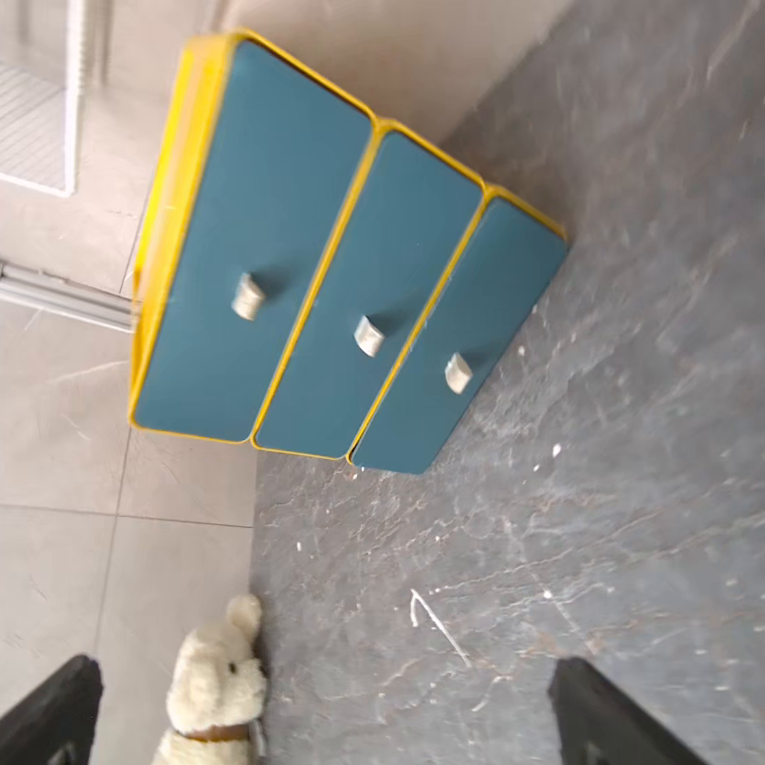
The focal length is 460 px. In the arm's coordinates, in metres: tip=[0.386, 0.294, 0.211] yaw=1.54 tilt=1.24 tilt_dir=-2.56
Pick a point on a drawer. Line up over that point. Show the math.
Drawer: pixel (419, 198)
Spot straight below the gripper: (753, 662)
Error right in the image: about -0.034 m
Error up in the image: about 0.198 m
Image right, in the arm's axes = (cos(yaw), sin(yaw)) = (cos(1.54), sin(1.54)) = (0.031, 1.000)
Image up, in the arm's axes = (-sin(yaw), cos(yaw)) = (-1.000, 0.031)
Move = error right * image right + error up * image up = -0.034 * (0.031, 1.000) + 0.198 * (-1.000, 0.031) = (-0.199, -0.028) m
New position = tip + move = (0.386, 0.294) + (-0.199, -0.028) = (0.187, 0.266) m
Length of the move = sqrt((-0.199)^2 + (-0.028)^2) = 0.201 m
Lined up to begin with (within 0.02 m)? 0.201 >= 0.02, so no
